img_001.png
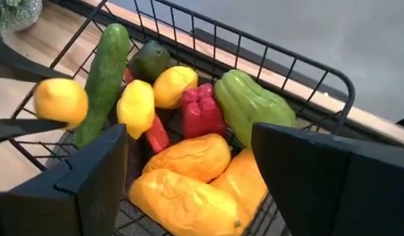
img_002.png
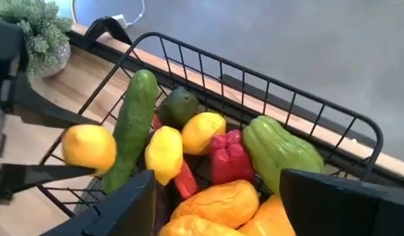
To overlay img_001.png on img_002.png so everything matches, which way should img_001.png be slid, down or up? Down.
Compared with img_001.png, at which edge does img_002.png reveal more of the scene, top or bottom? Top.
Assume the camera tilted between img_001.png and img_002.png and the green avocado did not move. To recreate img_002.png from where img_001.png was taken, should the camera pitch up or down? Up.
